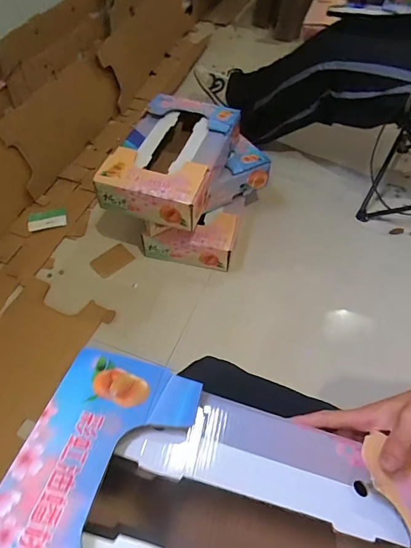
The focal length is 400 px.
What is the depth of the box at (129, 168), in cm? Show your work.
Edge pixels: (187, 99), (140, 219)
Physical size ≈ 34.4 cm
Size in pixels = √((187 − 140)² + (219 − 99)²) = 129 px
Depth = focal length × physical size / size in pixels = 400 × 34.4 / 129 = 106.7 cm
